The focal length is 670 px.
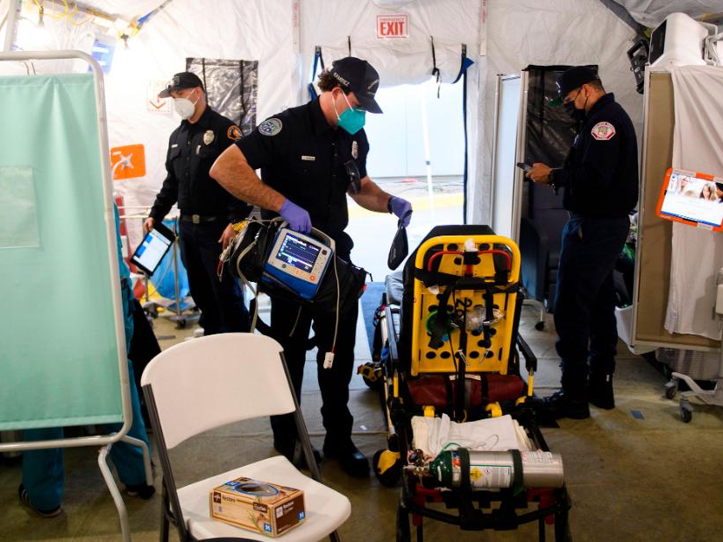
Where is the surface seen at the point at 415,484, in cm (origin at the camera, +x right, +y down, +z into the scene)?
(17, 67, 209)

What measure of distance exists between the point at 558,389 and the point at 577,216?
3.39 ft

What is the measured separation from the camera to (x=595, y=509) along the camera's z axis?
8.44 ft

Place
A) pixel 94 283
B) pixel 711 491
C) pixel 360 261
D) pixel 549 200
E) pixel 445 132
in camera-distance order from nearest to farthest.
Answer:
1. pixel 94 283
2. pixel 711 491
3. pixel 549 200
4. pixel 360 261
5. pixel 445 132

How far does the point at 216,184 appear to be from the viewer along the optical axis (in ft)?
12.1

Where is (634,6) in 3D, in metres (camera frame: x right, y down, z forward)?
(2.20, -2.14, 5.42)

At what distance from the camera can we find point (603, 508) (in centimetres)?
258

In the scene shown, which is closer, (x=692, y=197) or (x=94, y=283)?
(x=94, y=283)

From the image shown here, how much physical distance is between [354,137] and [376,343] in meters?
1.35

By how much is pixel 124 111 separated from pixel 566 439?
4.27 meters

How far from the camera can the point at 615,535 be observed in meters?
2.41

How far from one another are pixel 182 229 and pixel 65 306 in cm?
177

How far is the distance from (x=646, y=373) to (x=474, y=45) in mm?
3053

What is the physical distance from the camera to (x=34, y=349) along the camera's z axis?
2.07 metres

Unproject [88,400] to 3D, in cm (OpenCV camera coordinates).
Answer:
(-87, 41, 212)

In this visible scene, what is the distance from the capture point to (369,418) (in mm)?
3434

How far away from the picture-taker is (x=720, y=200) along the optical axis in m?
3.29

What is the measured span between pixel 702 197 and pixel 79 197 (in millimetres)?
2865

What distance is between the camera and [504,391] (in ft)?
8.57

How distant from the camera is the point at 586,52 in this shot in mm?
5636

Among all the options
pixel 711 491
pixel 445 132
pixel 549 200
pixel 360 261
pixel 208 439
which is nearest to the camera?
pixel 711 491

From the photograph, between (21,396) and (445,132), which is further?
(445,132)

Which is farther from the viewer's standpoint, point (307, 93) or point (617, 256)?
point (307, 93)
